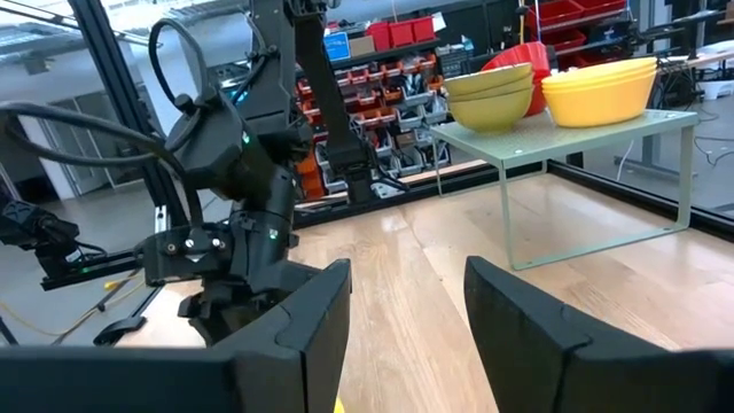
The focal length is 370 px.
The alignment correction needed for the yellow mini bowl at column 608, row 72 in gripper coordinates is 0.241 m right and 0.053 m up.
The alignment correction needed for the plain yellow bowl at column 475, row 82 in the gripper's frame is 0.122 m right and 0.041 m up.
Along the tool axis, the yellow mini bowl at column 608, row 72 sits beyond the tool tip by 0.317 m.
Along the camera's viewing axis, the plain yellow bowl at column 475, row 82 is 0.462 m out.
